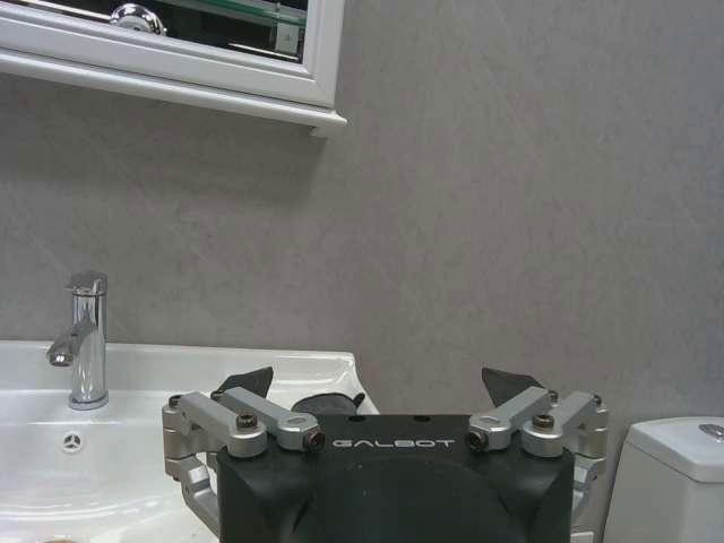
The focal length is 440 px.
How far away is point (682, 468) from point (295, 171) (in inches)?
37.47

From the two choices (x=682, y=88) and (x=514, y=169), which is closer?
(x=514, y=169)

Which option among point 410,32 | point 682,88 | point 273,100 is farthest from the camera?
point 682,88

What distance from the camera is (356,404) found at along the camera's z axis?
0.663 m

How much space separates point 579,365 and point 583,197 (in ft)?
1.190

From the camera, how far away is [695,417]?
1053mm

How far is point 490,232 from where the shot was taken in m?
0.849

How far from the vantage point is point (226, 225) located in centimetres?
71.7

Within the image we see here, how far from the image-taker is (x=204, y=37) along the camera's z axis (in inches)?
23.67

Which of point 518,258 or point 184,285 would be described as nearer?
point 184,285

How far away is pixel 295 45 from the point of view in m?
0.626

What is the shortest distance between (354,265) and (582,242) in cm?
48.6

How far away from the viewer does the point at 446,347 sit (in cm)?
86.4

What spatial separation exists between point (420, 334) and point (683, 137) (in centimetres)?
70.8

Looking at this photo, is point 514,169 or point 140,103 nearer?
point 140,103

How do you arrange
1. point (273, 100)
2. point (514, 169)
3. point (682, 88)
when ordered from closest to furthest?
point (273, 100)
point (514, 169)
point (682, 88)

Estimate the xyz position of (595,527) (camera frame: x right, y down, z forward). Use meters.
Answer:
(0.562, 0.597, 1.037)

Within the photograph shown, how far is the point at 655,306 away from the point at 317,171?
814mm

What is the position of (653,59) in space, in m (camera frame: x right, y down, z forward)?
(0.594, -0.434, 0.882)

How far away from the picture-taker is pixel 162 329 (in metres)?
0.716

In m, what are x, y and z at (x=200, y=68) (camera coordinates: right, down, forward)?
(-0.203, -0.268, 0.569)

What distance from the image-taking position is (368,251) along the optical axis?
0.790 m

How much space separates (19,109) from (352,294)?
0.566m
